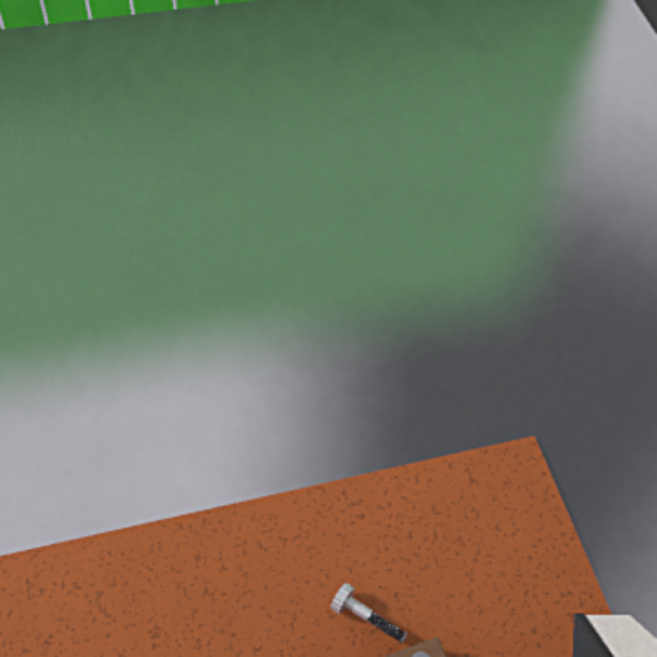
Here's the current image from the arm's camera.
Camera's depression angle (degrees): 54
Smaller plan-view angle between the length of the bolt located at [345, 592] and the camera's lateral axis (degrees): 34
